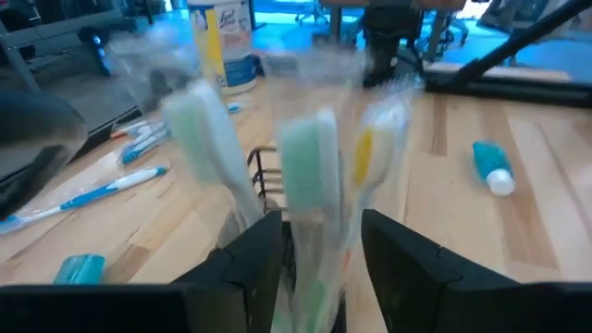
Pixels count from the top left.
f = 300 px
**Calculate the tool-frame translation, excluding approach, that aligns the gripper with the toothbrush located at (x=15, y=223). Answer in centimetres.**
left: 31.3 cm and down: 10.7 cm

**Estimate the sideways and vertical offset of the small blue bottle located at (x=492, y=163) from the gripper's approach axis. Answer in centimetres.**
right: 21.8 cm and down: 5.7 cm

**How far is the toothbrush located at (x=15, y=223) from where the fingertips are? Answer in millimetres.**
377 mm

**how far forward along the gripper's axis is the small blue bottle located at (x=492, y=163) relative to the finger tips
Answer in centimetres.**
23.6 cm

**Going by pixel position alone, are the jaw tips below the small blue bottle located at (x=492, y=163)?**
yes

